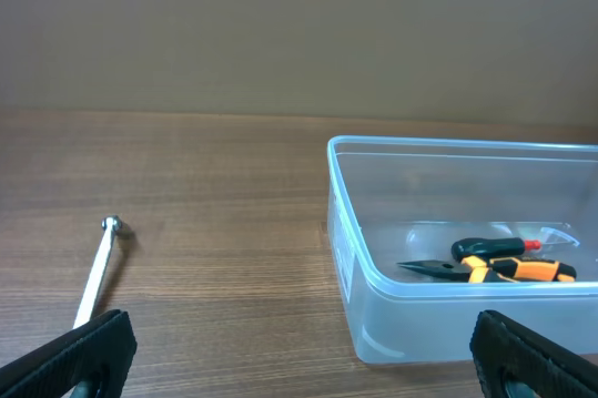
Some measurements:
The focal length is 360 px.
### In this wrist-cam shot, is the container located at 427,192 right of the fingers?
Yes

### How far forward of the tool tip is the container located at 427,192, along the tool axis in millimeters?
267 mm along the approach axis.

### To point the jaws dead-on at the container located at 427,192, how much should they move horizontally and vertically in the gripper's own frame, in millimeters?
Move the gripper 125 mm to the right and 84 mm down.

